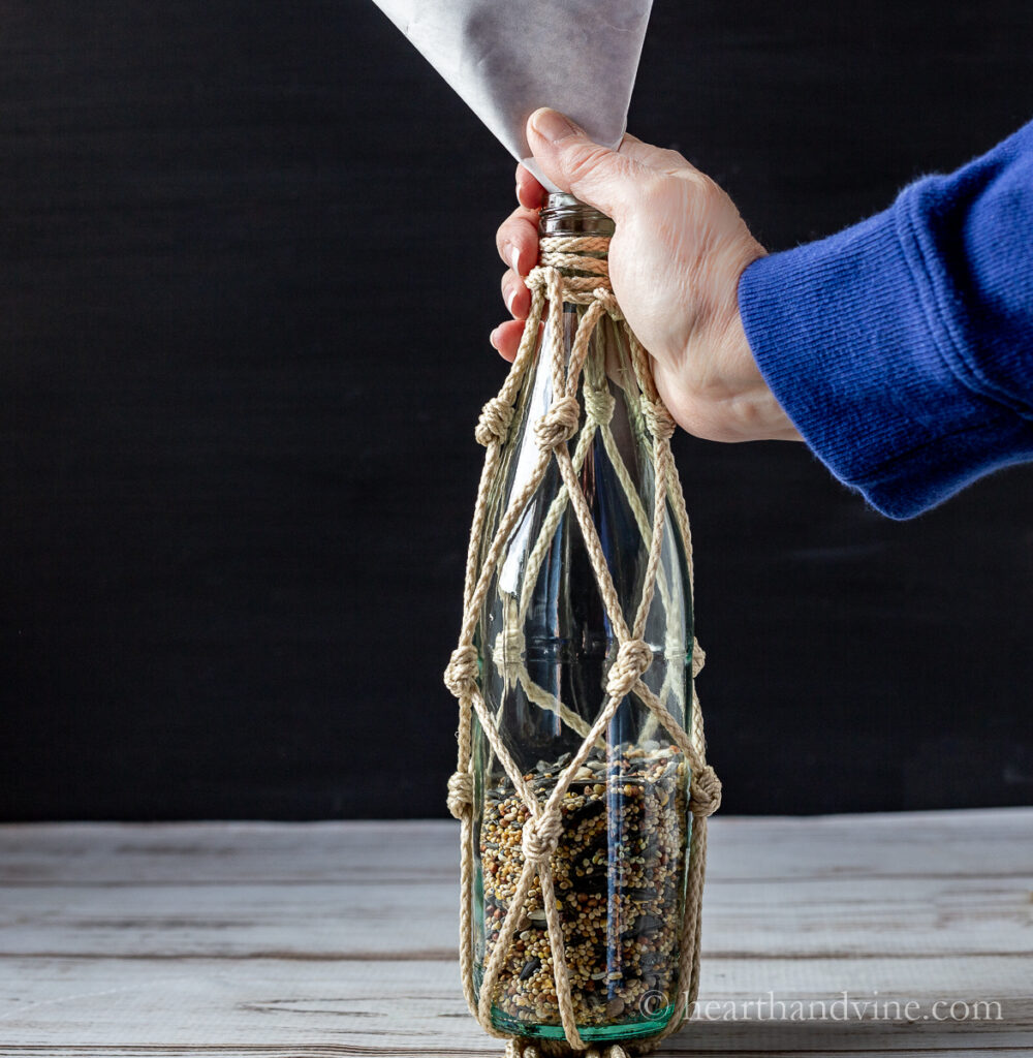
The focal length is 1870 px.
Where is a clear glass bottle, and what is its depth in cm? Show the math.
Position in the image: (569, 695)
Edges: (575, 200), (588, 1038)
Size in pixels = sqrt((588 - 575)**2 + (1038 - 200)**2) = 838 px
Real size ~ 28.5 cm
Distance = focal length * real size / size in pixels = 1870 * 28.5 / 838 = 63.6 cm
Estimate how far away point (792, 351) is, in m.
0.575
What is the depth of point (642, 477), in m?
0.642
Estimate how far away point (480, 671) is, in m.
0.644
